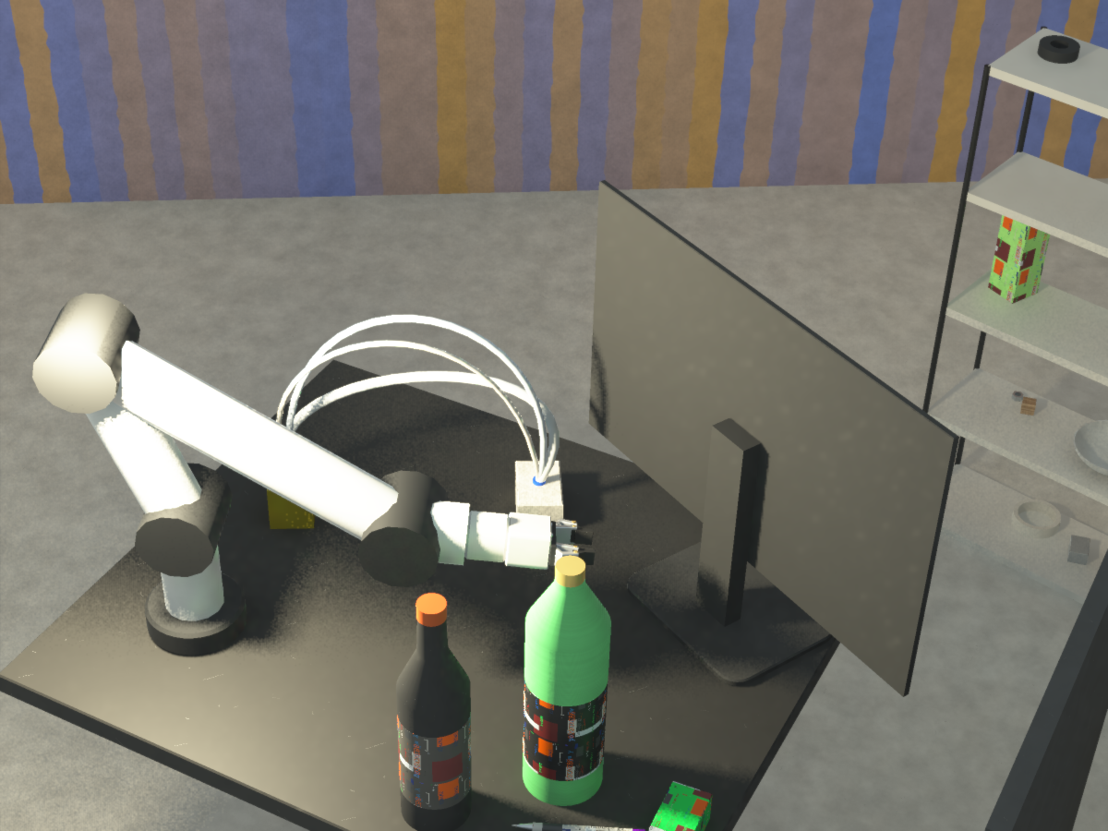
Say the depth of the monitor at column 762, row 462. Tell me briefly.
=> The monitor at column 762, row 462 sits about 6.9 ft away.
How much extra depth does the spot at column 63, row 143 have over the spot at column 811, row 451? Tell me briefly.
=> About 8.3 ft.
What's the depth to the bottle at column 434, row 727? Tell me briefly.
=> I'd say 6.2 ft.
is the spot at column 686, row 818 behind the spot at column 157, row 581 depth-wise
=> Nope
For this photo, is the spot at column 583, row 422 or the spot at column 180, row 650 closer to the camera? Tell me briefly.
=> It's the spot at column 180, row 650.
